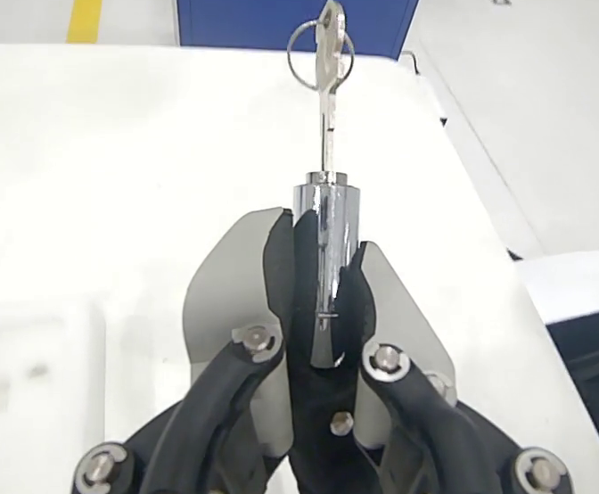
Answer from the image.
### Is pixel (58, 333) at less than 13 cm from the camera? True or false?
False

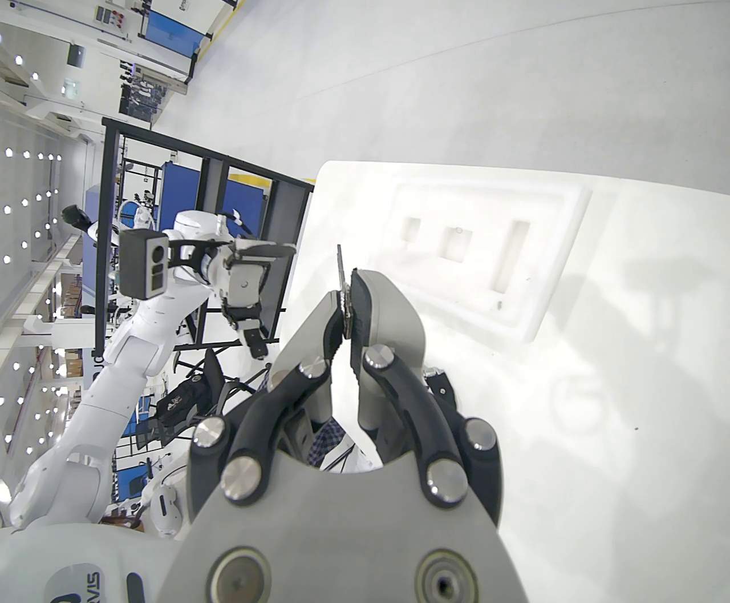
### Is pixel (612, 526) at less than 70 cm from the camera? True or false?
True

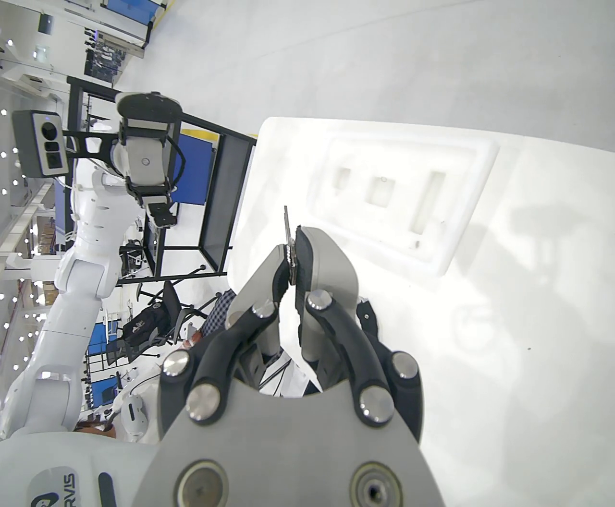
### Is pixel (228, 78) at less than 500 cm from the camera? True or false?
True

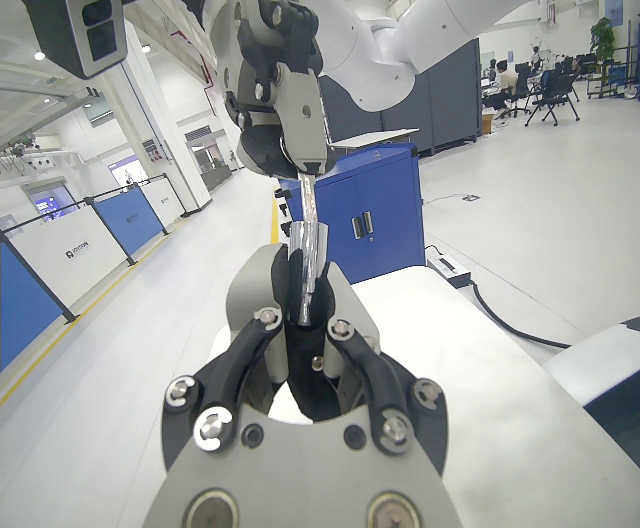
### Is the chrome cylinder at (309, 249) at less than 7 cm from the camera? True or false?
False

